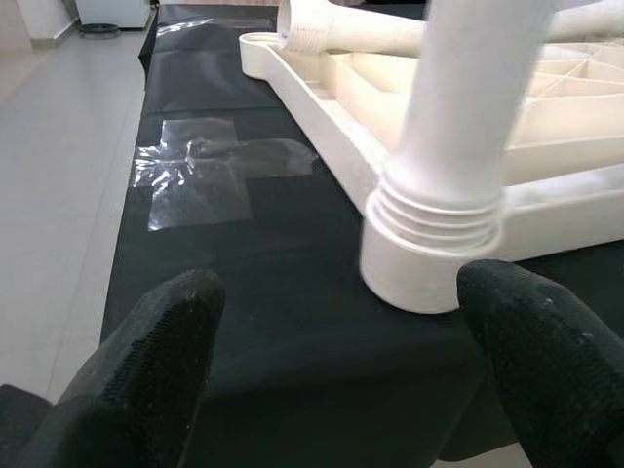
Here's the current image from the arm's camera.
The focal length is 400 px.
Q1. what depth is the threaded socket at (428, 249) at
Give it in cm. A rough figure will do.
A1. Approximately 17 centimeters.

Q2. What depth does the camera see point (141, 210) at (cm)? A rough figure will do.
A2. The depth is 24 centimeters.

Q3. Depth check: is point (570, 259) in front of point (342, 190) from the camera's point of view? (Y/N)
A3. Y

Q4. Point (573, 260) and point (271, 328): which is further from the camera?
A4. Point (573, 260), it's more distant.

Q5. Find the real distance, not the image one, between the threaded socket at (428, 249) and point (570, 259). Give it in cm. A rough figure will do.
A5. approx 11 centimeters

